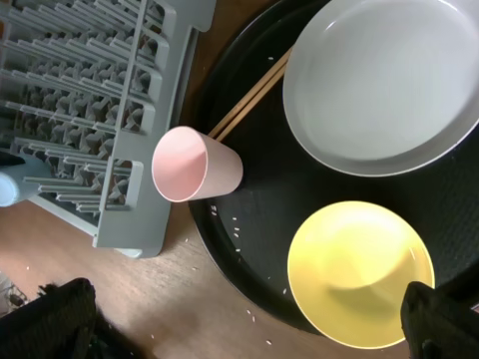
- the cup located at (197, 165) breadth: 9.6 centimetres
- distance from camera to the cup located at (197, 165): 35.9 centimetres
